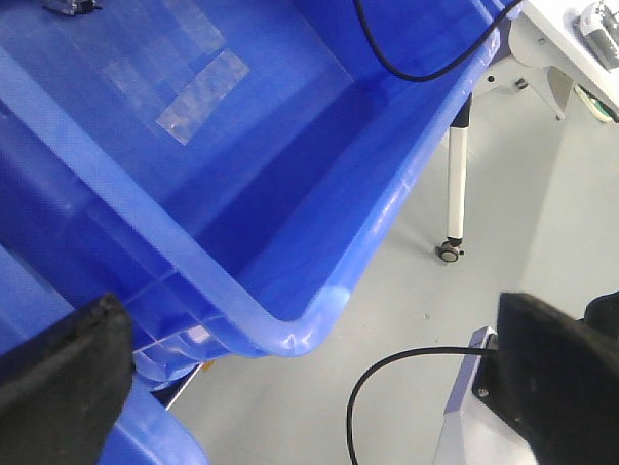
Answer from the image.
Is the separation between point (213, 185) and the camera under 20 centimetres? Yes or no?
No

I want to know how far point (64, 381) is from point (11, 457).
16 millimetres

